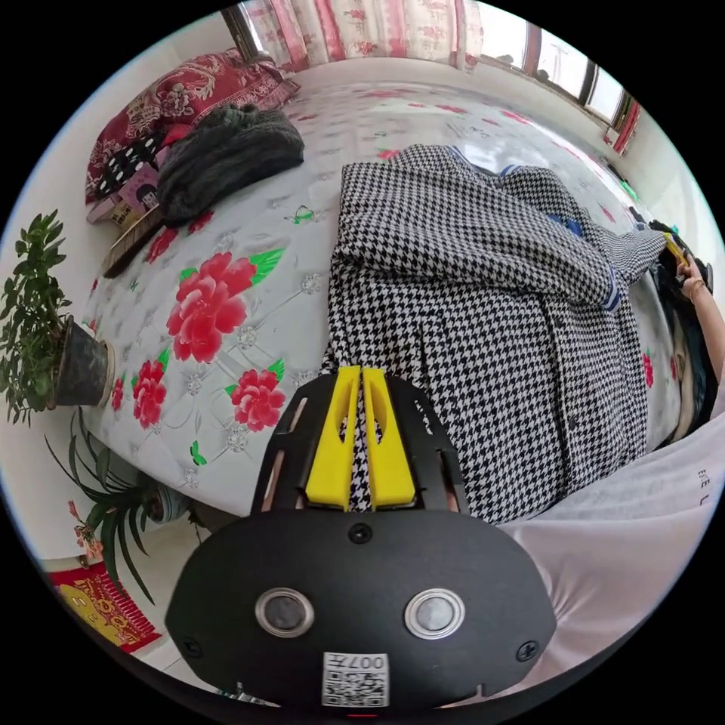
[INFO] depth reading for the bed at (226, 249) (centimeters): 29.6
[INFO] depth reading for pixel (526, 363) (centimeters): 22.7
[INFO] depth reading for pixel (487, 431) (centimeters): 21.4
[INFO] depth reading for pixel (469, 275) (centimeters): 23.6
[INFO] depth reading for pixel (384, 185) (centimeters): 25.3
